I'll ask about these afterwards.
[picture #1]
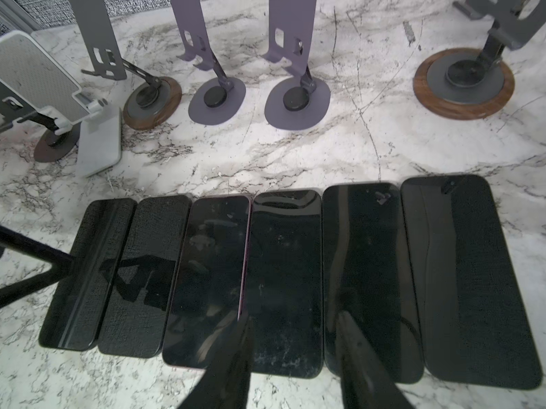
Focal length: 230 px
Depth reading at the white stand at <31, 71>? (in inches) 10.5 inches or so.
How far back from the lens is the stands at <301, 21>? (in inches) Close to 8.1 inches.
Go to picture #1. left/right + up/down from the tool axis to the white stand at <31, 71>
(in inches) Move 11.8 inches left and 3.6 inches up.
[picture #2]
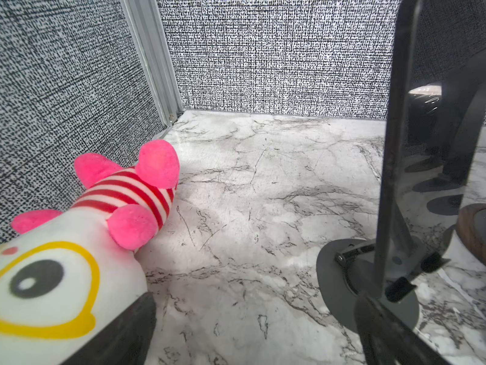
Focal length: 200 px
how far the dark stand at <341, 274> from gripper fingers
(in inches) About 5.0 inches.
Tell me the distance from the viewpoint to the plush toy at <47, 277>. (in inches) Close to 4.5 inches.
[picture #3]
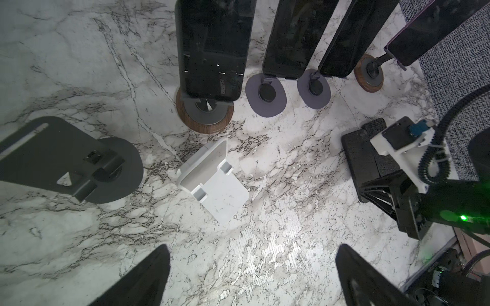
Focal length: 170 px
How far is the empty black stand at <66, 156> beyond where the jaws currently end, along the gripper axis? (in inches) 3.2 inches in the pointing direction.
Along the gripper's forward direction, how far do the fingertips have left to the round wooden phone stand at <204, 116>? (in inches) Approximately 8.6 inches.
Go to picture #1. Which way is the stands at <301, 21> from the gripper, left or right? Right, as far as I can tell.
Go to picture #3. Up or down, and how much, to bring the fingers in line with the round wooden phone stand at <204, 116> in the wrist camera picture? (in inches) Jog 0.7 inches up.
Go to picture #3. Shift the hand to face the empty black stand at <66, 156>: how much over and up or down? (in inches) Translate 6.6 inches left and 0.7 inches up.
